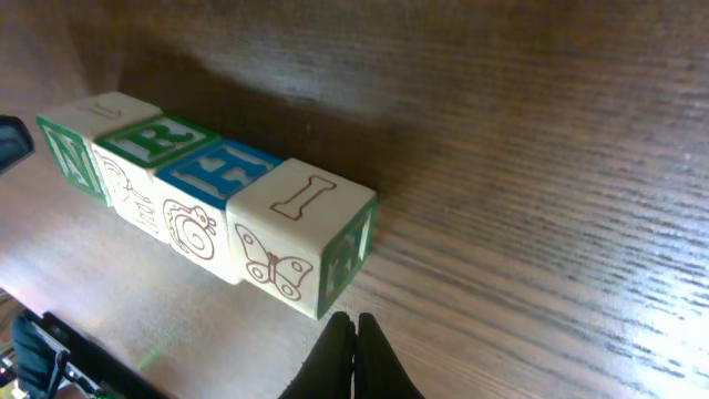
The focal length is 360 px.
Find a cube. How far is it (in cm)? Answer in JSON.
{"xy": [301, 214], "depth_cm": 9.1}
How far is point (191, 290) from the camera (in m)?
0.209
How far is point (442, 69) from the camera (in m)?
0.079
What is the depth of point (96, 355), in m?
0.447
